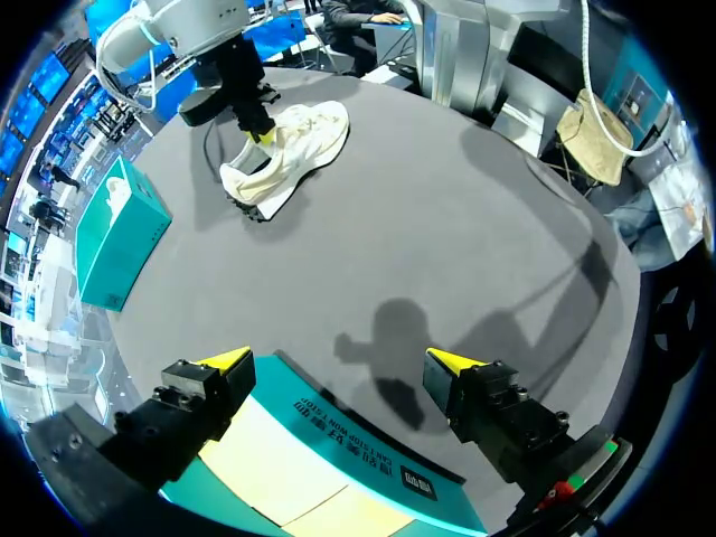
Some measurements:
Given the shoe at 285,151 and the shoebox at 335,448, return the one closer to the camera.
a. the shoebox
b. the shoe
a. the shoebox
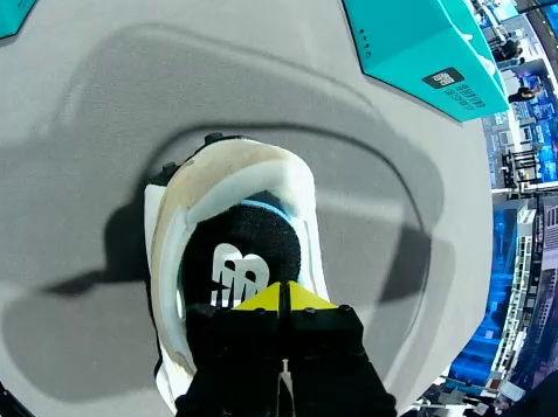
Given the black insole at 239,258 and pixel 91,105, return the one closer to the camera.
a. pixel 91,105
b. the black insole at 239,258
b. the black insole at 239,258
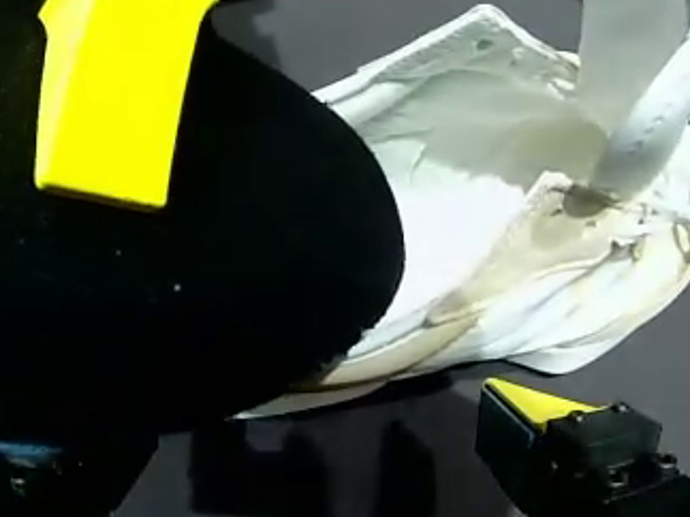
Given pixel 582,383 and pixel 379,274, return the one closer to the camera.
a. pixel 379,274
b. pixel 582,383
a. pixel 379,274
